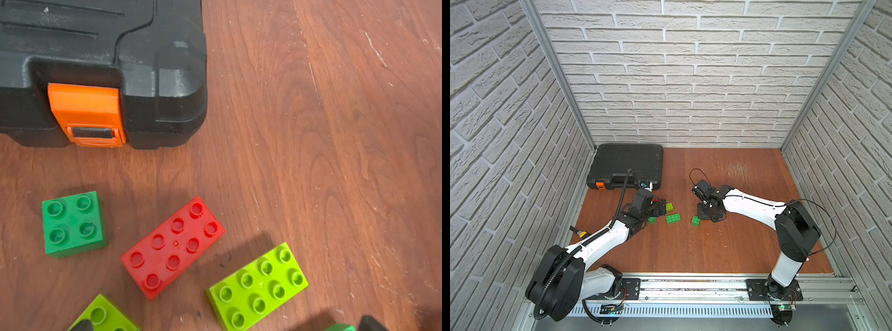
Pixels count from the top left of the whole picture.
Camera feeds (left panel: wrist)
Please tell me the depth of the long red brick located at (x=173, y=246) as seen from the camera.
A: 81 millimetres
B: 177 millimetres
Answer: B
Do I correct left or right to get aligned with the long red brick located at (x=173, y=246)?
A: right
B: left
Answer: B
